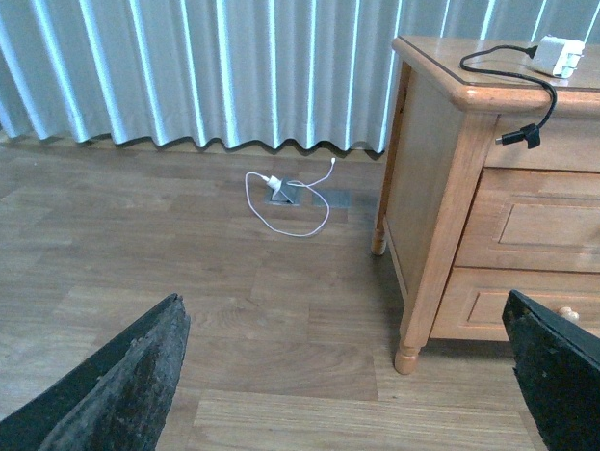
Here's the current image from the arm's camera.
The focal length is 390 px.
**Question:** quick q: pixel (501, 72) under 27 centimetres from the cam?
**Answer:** no

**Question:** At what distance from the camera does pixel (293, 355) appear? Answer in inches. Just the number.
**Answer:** 29.3

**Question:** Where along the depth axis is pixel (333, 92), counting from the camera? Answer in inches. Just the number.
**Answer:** 57.2

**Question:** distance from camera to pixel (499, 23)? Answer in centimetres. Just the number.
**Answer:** 125.5

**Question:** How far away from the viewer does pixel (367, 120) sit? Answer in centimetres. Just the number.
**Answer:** 152.8

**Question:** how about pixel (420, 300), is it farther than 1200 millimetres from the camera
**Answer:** no

